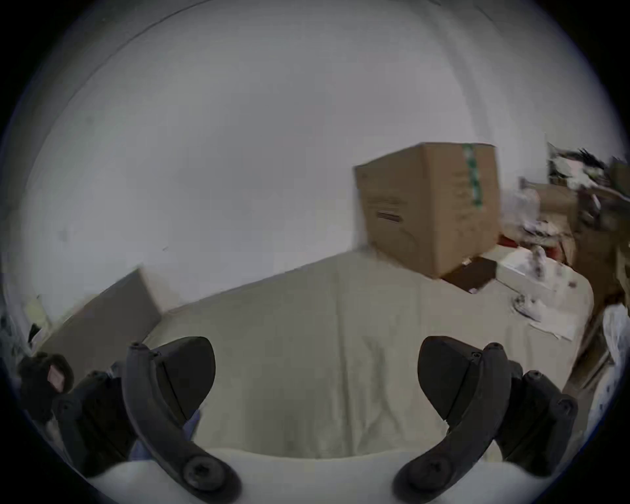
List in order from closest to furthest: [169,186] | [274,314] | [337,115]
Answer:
[274,314] → [169,186] → [337,115]

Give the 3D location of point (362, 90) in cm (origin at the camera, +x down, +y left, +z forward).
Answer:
(-107.4, -31.2, 90.3)

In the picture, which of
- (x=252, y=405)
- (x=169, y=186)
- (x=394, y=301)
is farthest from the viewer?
(x=169, y=186)

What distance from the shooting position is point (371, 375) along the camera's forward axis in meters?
0.344

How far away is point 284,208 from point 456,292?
3.004 feet

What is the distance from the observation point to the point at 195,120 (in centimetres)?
74.7

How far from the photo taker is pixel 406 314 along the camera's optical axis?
481 mm

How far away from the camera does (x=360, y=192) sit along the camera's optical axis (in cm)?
91.5

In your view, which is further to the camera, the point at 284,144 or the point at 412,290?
the point at 284,144

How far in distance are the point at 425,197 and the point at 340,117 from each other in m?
0.807

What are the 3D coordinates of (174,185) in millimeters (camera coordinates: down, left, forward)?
(-380, 805, 824)

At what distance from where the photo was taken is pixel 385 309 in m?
0.530

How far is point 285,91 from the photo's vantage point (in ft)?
2.694

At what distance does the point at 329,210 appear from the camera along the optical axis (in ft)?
3.612

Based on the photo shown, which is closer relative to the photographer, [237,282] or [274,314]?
[274,314]

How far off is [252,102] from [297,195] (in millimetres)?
632

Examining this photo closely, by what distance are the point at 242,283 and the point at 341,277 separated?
2.030 feet

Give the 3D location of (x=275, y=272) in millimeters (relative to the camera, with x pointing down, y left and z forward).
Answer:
(120, 238, 1113)

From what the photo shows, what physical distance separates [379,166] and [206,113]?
99.3cm

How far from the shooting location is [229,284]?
105.5 cm

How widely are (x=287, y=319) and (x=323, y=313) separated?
135 mm

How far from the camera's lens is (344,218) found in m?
1.136

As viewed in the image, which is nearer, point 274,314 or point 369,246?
point 274,314
